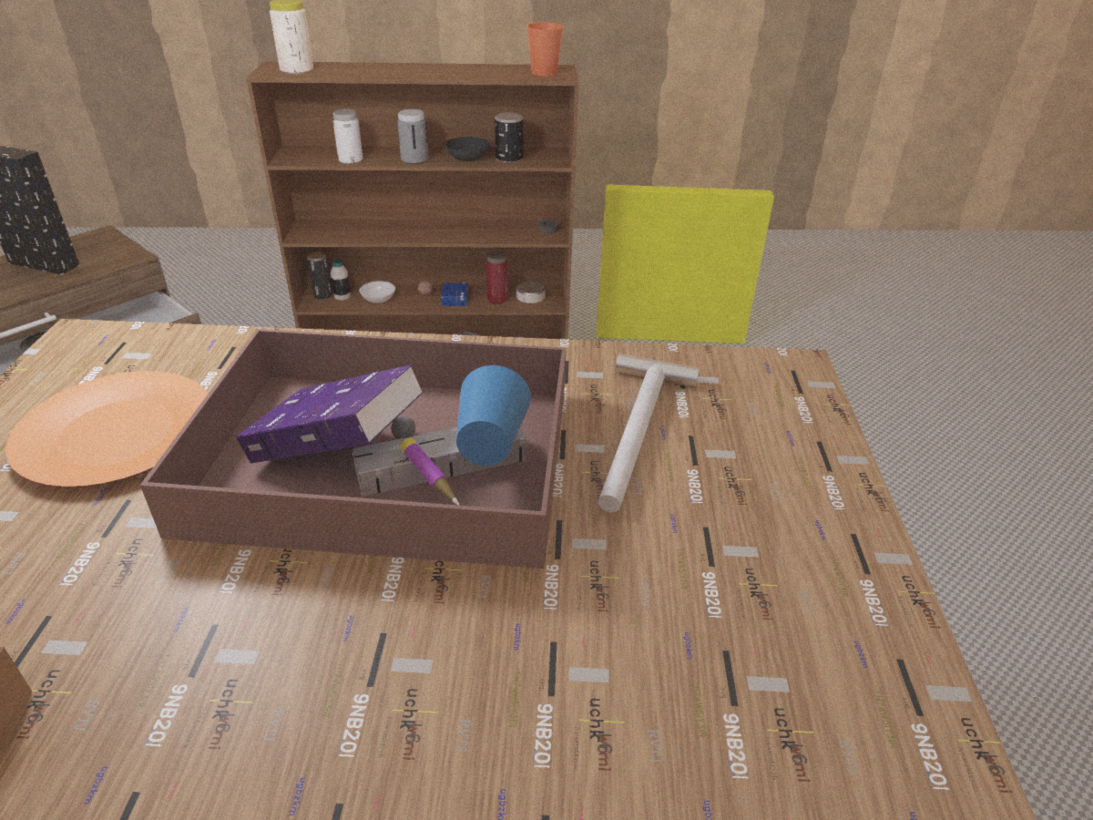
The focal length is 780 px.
The physical length of the cup at pixel [491, 414] comes to roughly 11.2 cm.
Of the book at pixel [331, 415] and the plate at pixel [103, 428], the more distant from the viewpoint is the plate.
The cup at pixel [491, 414] has a width of 7.0 cm.
